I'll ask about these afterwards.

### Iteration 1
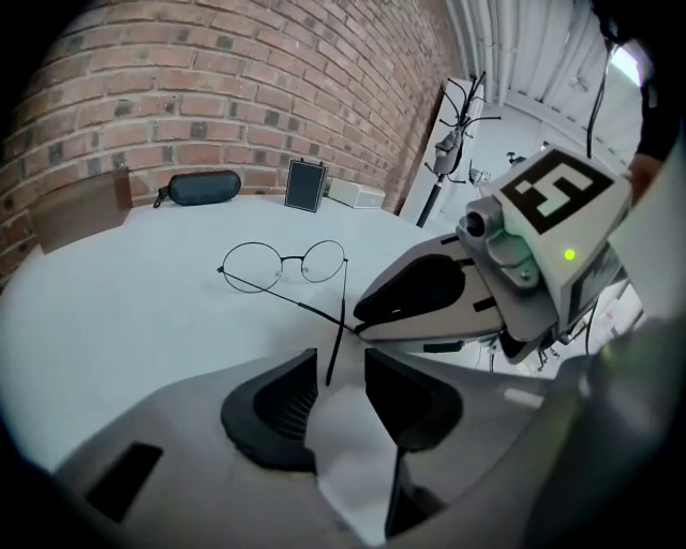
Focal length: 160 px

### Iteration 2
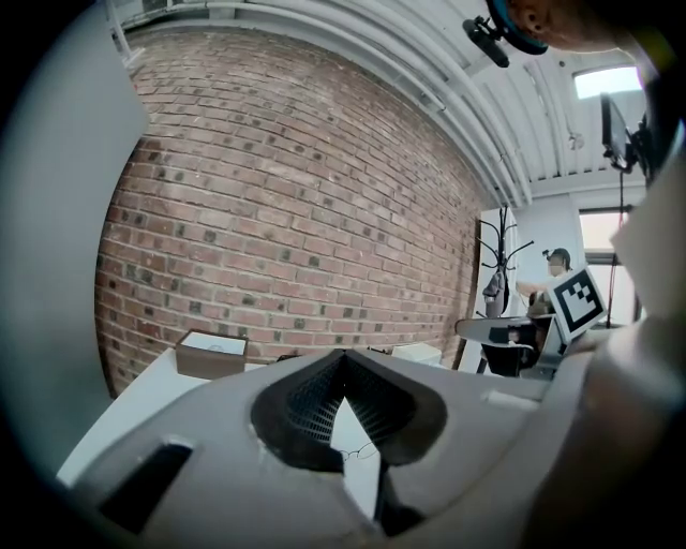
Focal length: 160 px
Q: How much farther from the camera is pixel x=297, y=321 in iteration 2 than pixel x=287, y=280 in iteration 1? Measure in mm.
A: 383 mm.
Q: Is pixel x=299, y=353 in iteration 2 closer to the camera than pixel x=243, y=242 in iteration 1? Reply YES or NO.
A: NO.
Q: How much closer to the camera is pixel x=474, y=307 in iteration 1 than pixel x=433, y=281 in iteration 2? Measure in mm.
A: 829 mm.
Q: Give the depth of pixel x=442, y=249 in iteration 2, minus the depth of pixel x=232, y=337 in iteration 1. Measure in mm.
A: 839 mm.
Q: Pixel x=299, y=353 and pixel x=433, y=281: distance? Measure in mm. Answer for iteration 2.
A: ~833 mm.
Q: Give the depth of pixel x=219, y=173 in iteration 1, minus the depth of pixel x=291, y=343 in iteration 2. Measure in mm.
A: -276 mm.
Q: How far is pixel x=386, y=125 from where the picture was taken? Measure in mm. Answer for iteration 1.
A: ~662 mm.
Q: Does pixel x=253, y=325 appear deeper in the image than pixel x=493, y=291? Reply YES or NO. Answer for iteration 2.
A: NO.
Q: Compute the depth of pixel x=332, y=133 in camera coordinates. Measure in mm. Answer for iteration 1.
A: ~502 mm.
